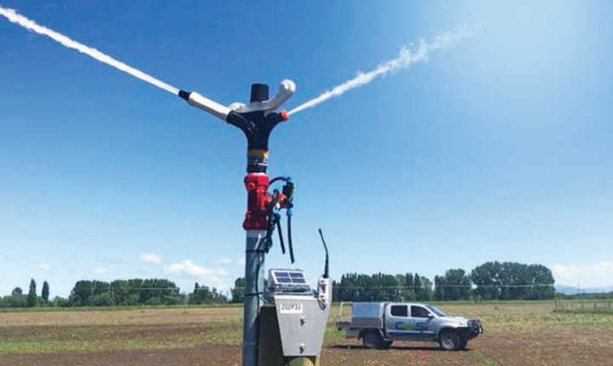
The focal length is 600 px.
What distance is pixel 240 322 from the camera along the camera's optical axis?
44.9 m

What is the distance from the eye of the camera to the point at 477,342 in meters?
29.3

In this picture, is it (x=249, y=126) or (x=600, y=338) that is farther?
(x=600, y=338)

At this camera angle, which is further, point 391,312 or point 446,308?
point 446,308

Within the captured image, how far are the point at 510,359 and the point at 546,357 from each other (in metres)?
1.55

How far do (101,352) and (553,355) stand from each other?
18351 mm

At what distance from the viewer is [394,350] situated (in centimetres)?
2697

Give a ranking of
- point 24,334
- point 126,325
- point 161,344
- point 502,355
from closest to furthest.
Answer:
point 502,355, point 161,344, point 24,334, point 126,325

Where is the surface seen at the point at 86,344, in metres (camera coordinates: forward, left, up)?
(29.69, 10.84, -7.93)

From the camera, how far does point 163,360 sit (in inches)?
896

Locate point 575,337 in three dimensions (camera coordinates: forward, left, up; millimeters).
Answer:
(31609, -14087, -8091)

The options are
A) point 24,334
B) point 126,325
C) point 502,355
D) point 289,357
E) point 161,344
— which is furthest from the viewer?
point 126,325

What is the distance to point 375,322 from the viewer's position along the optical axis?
27359 mm

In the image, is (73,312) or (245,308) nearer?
(245,308)

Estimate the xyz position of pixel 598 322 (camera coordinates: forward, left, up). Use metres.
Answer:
(45.78, -22.21, -10.56)

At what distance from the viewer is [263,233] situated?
6.71 m

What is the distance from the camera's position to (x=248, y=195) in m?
6.77

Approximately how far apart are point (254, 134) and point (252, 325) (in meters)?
2.11

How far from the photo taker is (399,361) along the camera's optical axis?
74.6 ft

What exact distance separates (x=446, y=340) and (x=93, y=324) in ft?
94.5

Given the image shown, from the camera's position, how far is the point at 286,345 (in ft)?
20.8

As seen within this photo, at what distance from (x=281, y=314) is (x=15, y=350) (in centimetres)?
2495

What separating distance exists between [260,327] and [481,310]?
6654cm
